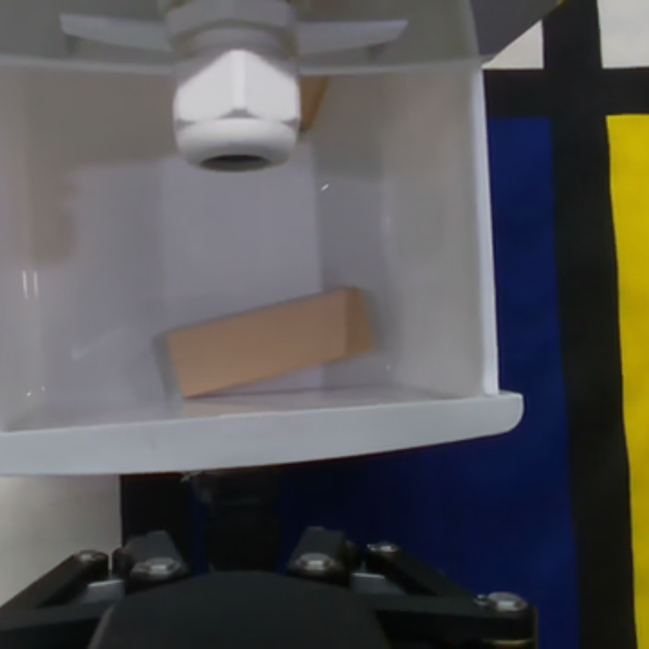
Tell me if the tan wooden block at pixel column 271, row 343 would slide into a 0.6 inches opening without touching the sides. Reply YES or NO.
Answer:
NO.
